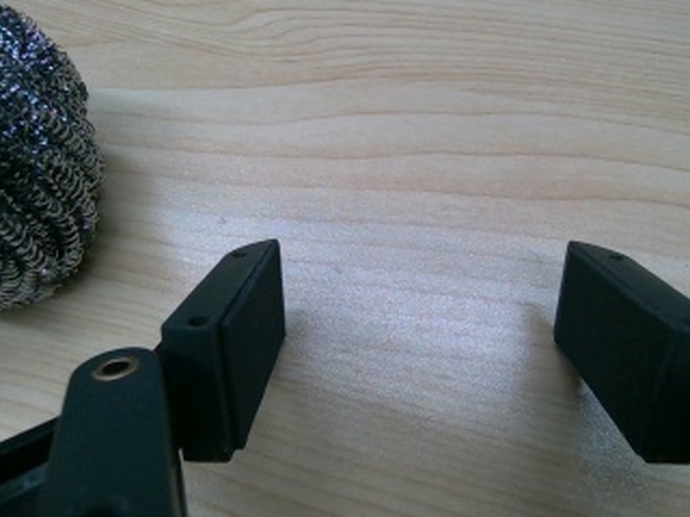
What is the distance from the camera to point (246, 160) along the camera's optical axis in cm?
13.4

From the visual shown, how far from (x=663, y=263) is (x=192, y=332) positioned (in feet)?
0.364

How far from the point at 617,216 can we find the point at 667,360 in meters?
0.069

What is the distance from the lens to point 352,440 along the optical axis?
9.7 cm

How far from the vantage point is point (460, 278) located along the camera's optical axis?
0.113 m

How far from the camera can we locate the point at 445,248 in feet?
0.383

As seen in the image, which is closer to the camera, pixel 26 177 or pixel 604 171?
pixel 26 177

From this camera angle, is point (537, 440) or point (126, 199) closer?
point (537, 440)

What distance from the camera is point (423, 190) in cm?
12.6

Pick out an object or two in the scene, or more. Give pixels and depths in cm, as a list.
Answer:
- steel scourer [3, 162]: 9.0 cm

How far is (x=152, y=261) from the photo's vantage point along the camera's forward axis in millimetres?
120

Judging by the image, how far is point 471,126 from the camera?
0.445 ft

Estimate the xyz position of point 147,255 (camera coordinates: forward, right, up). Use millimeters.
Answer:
(121, -49, 1)

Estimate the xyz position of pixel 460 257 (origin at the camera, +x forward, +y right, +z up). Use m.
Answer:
(0.115, 0.029, 0.000)

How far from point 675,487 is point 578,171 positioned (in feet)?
0.263

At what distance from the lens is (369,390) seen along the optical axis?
0.333ft
